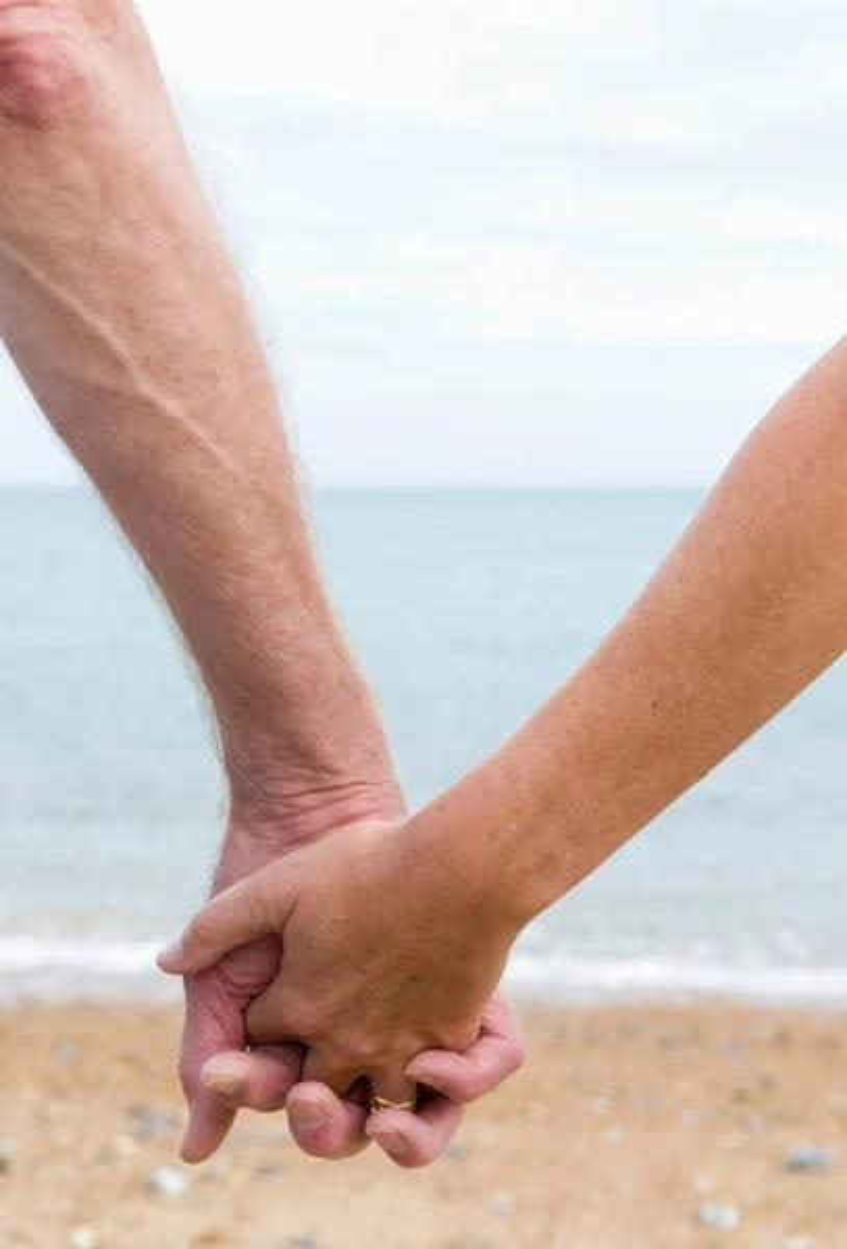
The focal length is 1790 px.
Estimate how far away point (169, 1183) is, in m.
2.94
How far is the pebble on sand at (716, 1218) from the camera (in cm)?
285.0
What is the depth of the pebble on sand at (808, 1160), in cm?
316.9
